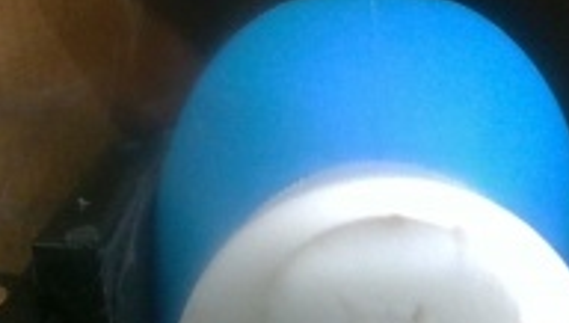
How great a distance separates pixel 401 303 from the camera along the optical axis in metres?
0.056

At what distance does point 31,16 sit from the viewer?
103 mm

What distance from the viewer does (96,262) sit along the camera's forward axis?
0.230 ft

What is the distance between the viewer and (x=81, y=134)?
10.7 centimetres

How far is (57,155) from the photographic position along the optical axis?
0.094 metres

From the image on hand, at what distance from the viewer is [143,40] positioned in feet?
0.492

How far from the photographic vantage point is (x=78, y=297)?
0.234 feet
